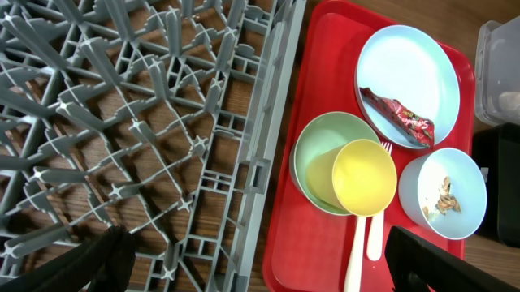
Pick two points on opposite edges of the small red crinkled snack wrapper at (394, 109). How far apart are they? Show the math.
Real size ~ 12.4 cm
Endpoints: (364, 88), (433, 138)
Apparent size = sqrt((433 - 364)**2 + (138 - 88)**2) = 85 px
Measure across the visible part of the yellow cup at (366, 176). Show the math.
Real size ~ 8.6 cm
Endpoints: (317, 196), (394, 165)
Apparent size = sqrt((394 - 317)**2 + (196 - 165)**2) = 83 px
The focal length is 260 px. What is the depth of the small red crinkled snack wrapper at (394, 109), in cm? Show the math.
Depth = focal length * real size / apparent size = 260 * 12.4 / 85 = 37.9 cm
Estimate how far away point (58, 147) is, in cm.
24.3
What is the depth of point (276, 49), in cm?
27.8
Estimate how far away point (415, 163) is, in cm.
36.7
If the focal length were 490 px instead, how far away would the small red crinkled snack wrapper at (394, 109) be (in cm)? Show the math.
Depth = focal length * real size / apparent size = 490 * 12.4 / 85 = 71.5 cm
